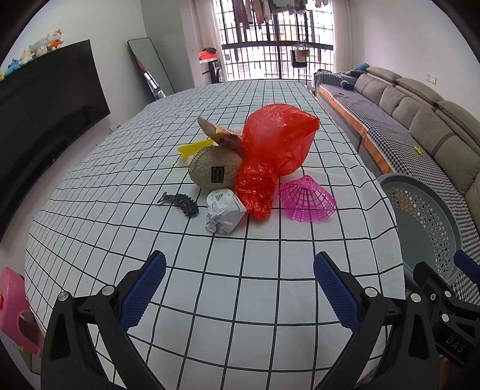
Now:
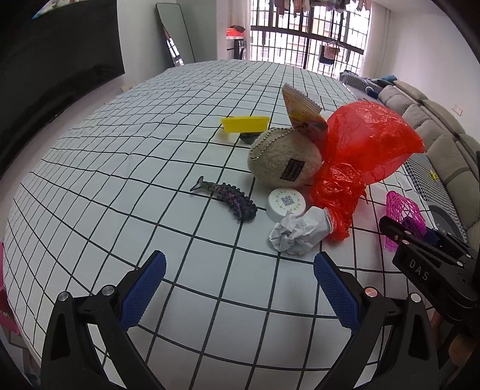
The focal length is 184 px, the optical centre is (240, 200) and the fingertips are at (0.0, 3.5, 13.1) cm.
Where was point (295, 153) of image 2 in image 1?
[214, 162]
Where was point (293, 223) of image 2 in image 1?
[212, 209]
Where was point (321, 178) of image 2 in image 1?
[238, 175]
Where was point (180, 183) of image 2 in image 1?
[152, 199]
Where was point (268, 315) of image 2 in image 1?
[204, 276]
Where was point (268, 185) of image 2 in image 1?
[208, 190]
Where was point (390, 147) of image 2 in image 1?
[285, 135]
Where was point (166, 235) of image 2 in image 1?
[142, 233]
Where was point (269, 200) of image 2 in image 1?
[207, 199]
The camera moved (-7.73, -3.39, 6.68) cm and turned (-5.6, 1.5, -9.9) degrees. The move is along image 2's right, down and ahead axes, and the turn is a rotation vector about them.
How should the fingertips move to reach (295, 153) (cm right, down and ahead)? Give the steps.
In image 1: (214, 162)
Lens distortion: small
Corrected for the turn = (214, 162) rotated by (5.6, -1.5, 9.9) degrees = (217, 138)
Parallax in x = 217 - 295 = -78 px
Pixels from centre = 217 - 240 = -23 px
Depth = (focal length × move right - pixels from centre × move ahead) / parallax = (184 × (-7.73) - (-23) × 6.68) / (-78) = (-1422.32 - (-153.64)) / (-78) = -1268.68 / (-78) = 16.3 cm
Right of the camera ≈ 5.1 cm
Down from the camera ≈ -4.4 cm
Offset = (right, down, depth) - fingertips = (5.1, -4.4, 16.3) - (0.0, 3.5, 13.1) = (5.1, -7.9, 3.2) cm
Is that point where the fingertips would close? no
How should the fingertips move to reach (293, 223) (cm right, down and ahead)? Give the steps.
In image 1: (212, 209)
Lens distortion: small
Corrected for the turn = (212, 209) rotated by (5.6, -1.5, 9.9) degrees = (207, 186)
Parallax in x = 207 - 293 = -86 px
Pixels from centre = 207 - 240 = -33 px
Depth = (focal length × move right - pixels from centre × move ahead) / parallax = (184 × (-7.73) - (-33) × 6.68) / (-86) = (-1422.32 - (-220.44)) / (-86) = -1201.88 / (-86) = 14.0 cm
Right of the camera ≈ 4.2 cm
Down from the camera ≈ 1.8 cm
Offset = (right, down, depth) - fingertips = (4.2, 1.8, 14.0) - (0.0, 3.5, 13.1) = (4.2, -1.7, 0.9) cm
Is that point where the fingertips would close? maybe
